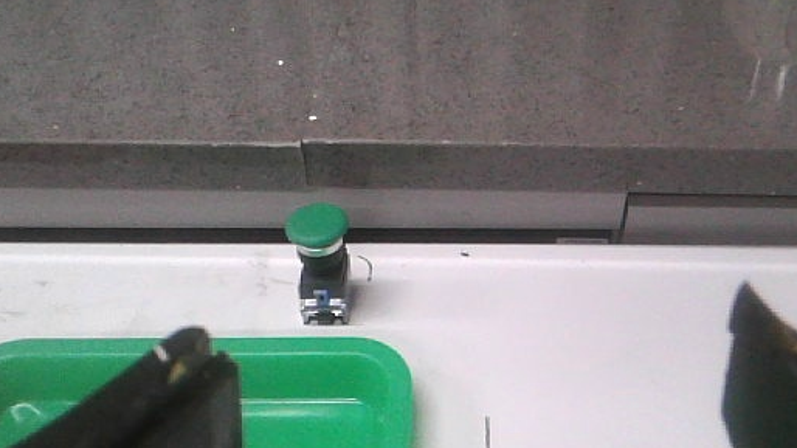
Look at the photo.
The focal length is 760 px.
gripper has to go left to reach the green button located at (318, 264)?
yep
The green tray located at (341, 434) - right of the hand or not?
nope
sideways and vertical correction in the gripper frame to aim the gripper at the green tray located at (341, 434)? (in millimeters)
Go 72 millimeters left and 225 millimeters down.
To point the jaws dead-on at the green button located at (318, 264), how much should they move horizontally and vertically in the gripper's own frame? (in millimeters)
It's 94 millimeters left and 153 millimeters down.
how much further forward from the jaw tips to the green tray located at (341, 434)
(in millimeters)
256 millimeters.
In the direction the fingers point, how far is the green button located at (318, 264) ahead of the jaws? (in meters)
I'd say 0.326 meters.
